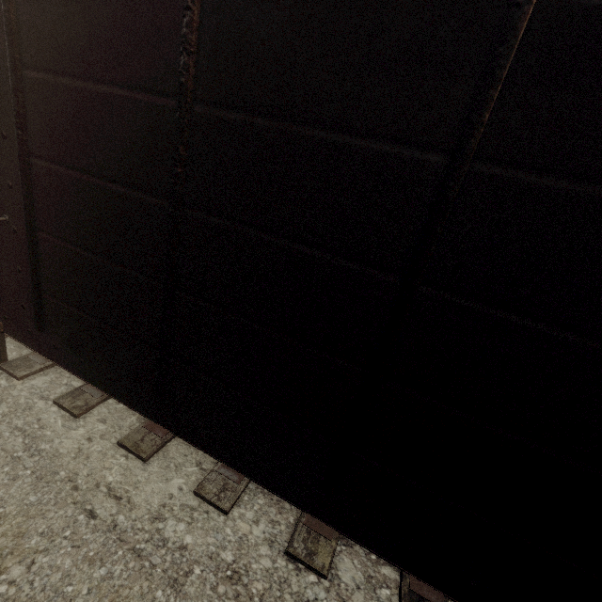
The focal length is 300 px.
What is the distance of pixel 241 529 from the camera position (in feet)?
9.25

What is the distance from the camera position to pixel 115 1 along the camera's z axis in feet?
4.99

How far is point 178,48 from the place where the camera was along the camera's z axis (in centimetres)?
146

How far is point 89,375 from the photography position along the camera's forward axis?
8.20 ft

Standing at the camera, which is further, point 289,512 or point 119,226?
point 289,512

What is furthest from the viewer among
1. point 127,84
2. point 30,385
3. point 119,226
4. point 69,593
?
point 30,385

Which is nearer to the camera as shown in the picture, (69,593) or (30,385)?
(69,593)

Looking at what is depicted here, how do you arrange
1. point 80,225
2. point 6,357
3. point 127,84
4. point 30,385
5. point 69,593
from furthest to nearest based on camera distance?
point 30,385 > point 6,357 > point 69,593 > point 80,225 > point 127,84

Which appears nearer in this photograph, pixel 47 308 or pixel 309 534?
pixel 47 308

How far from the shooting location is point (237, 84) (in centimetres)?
140

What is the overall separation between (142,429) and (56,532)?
41.6 inches

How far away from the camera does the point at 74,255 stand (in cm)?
216

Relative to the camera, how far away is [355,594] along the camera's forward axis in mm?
2572

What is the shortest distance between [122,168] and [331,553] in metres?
3.52

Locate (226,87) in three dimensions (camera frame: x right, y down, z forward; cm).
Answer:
(-35, -101, 143)

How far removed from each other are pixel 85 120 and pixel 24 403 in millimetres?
3413

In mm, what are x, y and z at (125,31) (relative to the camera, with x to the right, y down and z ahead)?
(-901, -1384, 1546)

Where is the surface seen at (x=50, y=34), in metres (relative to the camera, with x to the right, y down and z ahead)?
(-1.44, -1.53, 1.73)

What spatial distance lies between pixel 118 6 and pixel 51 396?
4.00 m

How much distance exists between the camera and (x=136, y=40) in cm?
154

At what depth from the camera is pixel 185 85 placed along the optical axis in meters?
1.46

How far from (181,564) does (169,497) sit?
56cm

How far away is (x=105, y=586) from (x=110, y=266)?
2.51m
